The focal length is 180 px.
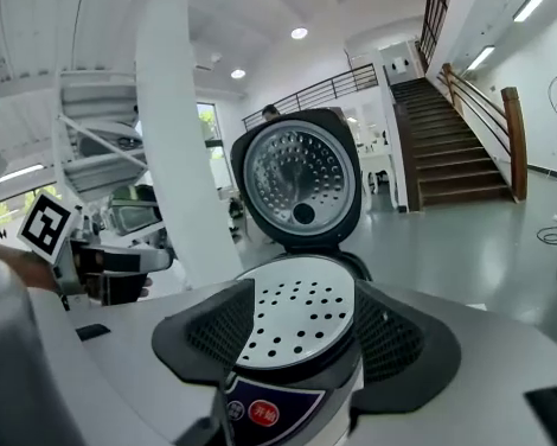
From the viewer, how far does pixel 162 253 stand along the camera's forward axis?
0.200m

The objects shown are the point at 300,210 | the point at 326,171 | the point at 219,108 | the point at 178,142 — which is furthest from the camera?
the point at 219,108

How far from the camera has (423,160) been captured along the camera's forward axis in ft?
6.550

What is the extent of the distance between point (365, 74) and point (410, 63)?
4.817 feet

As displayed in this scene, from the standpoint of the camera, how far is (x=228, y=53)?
423.0cm

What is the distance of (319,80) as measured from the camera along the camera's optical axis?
4541mm

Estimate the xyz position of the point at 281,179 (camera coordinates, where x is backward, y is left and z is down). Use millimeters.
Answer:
(-351, -5, -86)

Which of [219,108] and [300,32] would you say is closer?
[300,32]

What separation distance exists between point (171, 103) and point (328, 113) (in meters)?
0.850

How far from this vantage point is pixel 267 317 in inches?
11.37

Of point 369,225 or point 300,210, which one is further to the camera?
point 369,225

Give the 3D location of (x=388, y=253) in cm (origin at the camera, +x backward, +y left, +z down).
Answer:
(-140.5, -94.9, 29.1)

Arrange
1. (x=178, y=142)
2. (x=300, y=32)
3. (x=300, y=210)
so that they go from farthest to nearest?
(x=300, y=32) → (x=178, y=142) → (x=300, y=210)

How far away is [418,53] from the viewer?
274.1cm

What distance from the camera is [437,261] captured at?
3.483 feet

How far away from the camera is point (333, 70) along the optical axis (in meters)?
4.211

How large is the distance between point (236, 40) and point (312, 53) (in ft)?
8.065

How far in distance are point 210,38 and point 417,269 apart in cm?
672.6

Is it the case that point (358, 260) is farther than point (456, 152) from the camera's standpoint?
No

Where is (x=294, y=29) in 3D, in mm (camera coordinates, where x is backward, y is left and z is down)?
(-3572, -308, -5885)

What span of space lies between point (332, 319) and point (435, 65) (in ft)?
16.932

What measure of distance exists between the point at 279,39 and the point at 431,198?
6.666 m

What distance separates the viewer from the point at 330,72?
4275 millimetres
